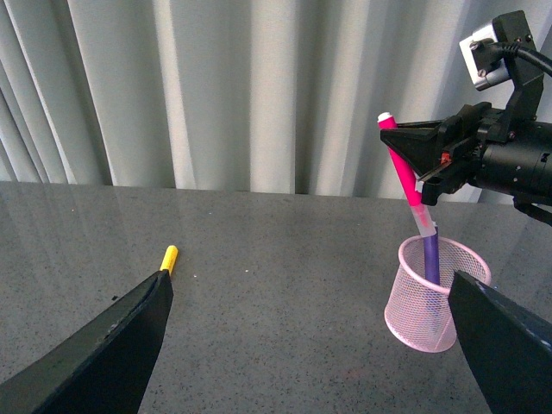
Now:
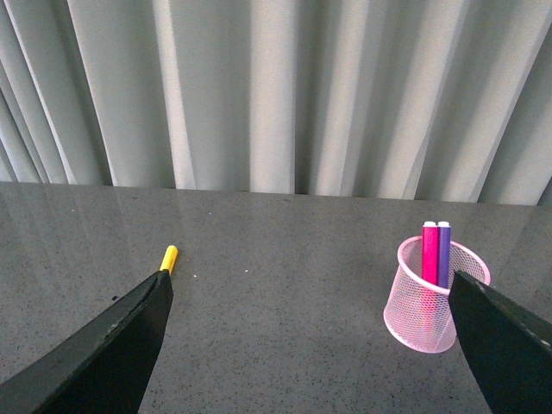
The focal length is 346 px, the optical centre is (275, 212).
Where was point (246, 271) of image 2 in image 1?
[246, 271]
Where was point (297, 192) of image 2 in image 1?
[297, 192]
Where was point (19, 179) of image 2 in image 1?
[19, 179]
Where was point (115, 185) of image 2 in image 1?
[115, 184]
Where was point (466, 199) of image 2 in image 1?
[466, 199]
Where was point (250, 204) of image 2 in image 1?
[250, 204]
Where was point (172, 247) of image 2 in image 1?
[173, 247]
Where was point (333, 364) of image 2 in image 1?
[334, 364]
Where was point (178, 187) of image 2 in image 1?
[178, 187]
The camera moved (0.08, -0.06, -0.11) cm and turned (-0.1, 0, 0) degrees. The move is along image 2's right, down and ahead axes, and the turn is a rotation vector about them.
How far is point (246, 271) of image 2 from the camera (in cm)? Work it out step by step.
In image 1: (246, 271)
Lens distortion: small
With the camera's turn undone = (246, 271) rotated by (0.1, 0, 0) degrees = (246, 270)
Parallax in y = 270 − 271 = -1 px, too small to triangulate
Depth by eye ≈ 47.2 cm
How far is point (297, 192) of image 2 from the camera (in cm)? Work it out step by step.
In image 1: (297, 192)
Lens distortion: small
With the camera's turn undone = (297, 192) rotated by (0.1, 0, 0) degrees = (297, 191)
Parallax in y = 191 − 192 = -1 px, too small to triangulate
Depth by eye ≈ 69.6 cm
